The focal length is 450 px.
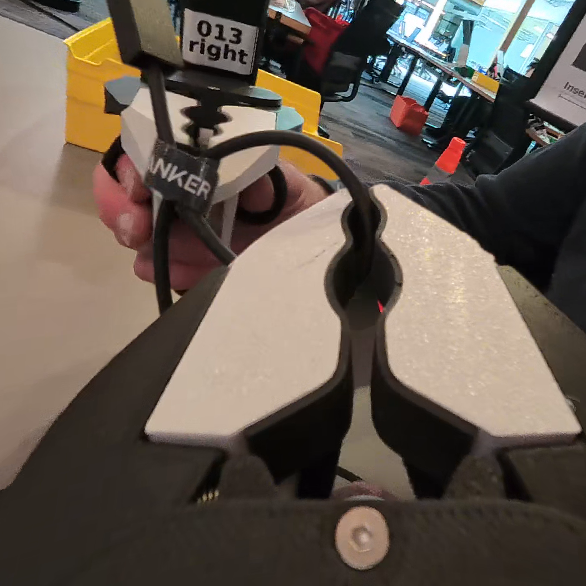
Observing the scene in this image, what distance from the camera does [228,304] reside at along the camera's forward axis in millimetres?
89

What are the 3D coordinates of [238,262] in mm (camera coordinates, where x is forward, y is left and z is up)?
(98, 10, 8)

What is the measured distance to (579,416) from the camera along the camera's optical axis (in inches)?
2.46

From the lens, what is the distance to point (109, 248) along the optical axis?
1.269ft

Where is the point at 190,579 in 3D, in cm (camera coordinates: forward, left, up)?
(5.3, 0.9, -2.8)

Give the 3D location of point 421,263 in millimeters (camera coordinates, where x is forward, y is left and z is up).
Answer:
(91, -28, 7)

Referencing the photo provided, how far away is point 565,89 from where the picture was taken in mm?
623

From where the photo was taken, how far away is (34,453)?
0.07 metres

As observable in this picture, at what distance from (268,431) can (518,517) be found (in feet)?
0.11

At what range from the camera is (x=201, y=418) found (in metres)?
0.07

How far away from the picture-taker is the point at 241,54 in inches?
9.83

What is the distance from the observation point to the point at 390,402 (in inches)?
2.84

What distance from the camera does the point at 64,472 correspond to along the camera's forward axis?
69 millimetres
